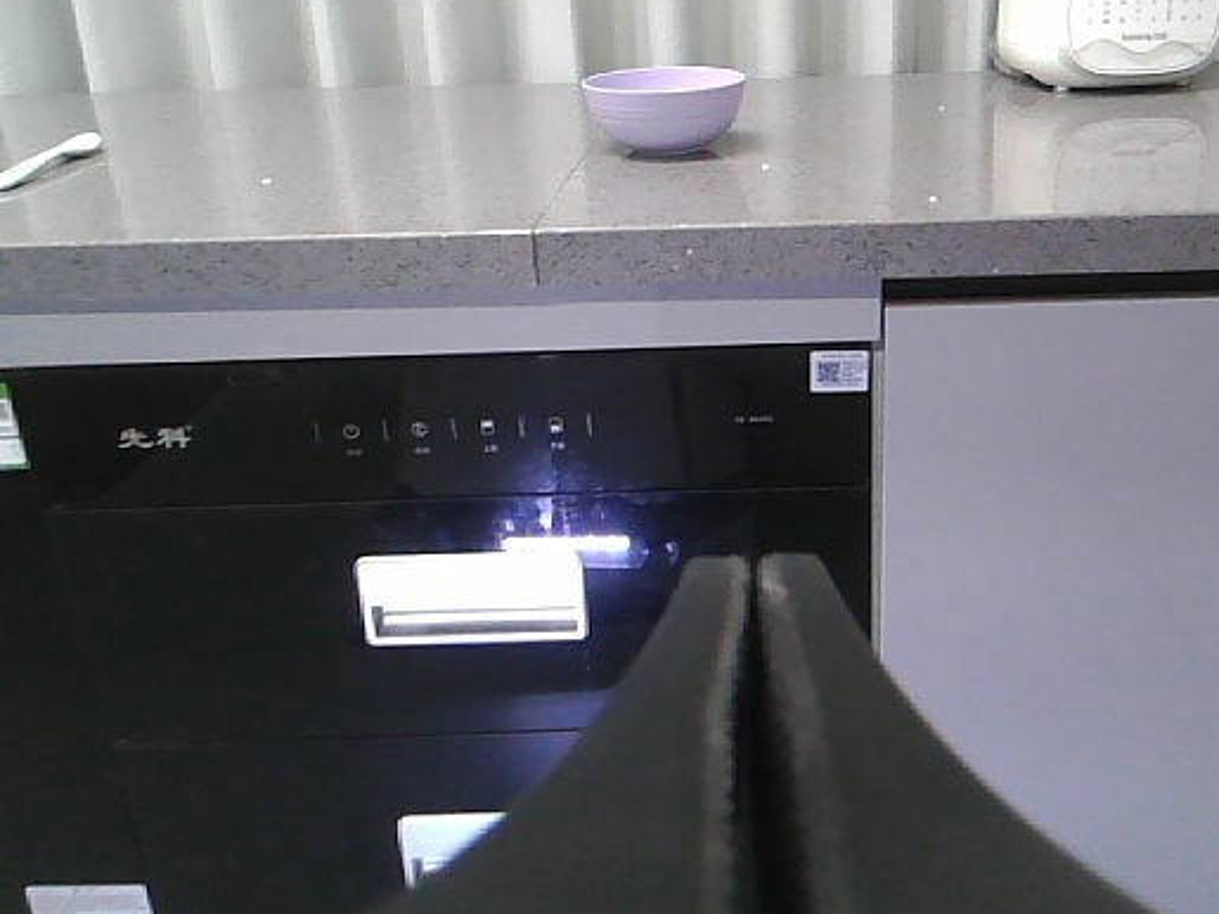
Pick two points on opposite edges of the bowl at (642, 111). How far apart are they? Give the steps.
Real span ~ 11.5 cm
Edge pixels: (590, 111), (737, 111)
Apparent span = 737 - 590 = 147 px
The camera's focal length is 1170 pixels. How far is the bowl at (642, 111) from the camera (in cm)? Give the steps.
Depth = focal length * real span / apparent span = 1170 * 11.5 / 147 = 91.5 cm
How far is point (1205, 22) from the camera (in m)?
1.115
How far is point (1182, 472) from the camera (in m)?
0.826
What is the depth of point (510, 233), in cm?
74.6
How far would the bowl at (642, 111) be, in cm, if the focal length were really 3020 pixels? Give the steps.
Depth = focal length * real span / apparent span = 3020 * 11.5 / 147 = 236.3 cm
